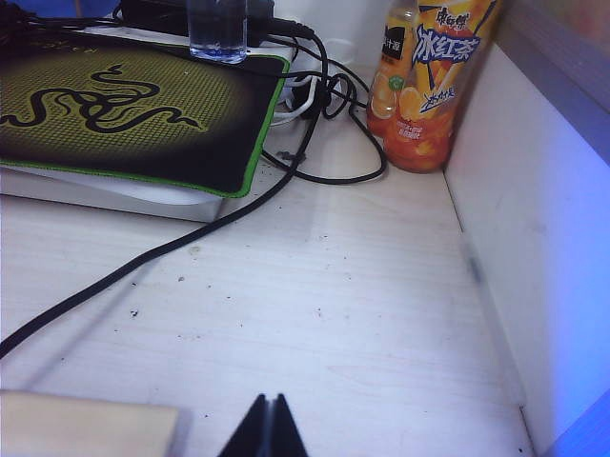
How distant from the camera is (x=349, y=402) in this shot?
240mm

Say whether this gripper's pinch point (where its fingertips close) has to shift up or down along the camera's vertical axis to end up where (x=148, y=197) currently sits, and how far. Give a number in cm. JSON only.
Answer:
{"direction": "up", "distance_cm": 5.6}

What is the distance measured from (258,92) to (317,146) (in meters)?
0.100

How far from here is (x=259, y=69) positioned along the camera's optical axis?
1.397ft

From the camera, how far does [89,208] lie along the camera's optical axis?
13.22 inches

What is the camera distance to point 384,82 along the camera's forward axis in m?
0.456

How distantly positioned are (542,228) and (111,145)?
0.914ft

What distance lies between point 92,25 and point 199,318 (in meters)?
0.373

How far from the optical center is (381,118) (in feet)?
1.535

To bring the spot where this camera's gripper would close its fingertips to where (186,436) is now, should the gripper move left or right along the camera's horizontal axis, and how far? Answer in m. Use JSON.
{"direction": "left", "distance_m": 0.053}

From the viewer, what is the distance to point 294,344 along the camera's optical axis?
0.265 metres

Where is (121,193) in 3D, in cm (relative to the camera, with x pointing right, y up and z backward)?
(-12.2, 2.2, -28.2)

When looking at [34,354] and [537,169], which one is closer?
[34,354]

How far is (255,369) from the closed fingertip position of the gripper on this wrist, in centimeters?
16.0

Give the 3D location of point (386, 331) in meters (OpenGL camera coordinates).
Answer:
(0.049, -0.068, -0.281)

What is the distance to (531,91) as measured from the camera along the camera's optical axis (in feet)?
0.984

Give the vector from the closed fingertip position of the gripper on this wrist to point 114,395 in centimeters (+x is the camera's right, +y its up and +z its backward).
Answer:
(-9.3, -5.1, -13.2)

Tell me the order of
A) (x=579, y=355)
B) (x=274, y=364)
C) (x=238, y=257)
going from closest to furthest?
1. (x=579, y=355)
2. (x=274, y=364)
3. (x=238, y=257)

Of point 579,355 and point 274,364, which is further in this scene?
point 274,364

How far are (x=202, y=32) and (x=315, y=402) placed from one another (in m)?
0.349

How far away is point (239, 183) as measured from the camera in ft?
0.913

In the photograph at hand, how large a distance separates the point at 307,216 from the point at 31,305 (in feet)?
0.664

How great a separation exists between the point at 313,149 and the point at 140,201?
0.682ft

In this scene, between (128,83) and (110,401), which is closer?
(110,401)

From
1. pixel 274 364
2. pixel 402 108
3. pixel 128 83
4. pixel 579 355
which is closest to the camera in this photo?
pixel 579 355

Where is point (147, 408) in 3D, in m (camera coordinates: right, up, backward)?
(-0.082, -0.091, -0.219)

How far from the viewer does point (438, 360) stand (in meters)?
0.269
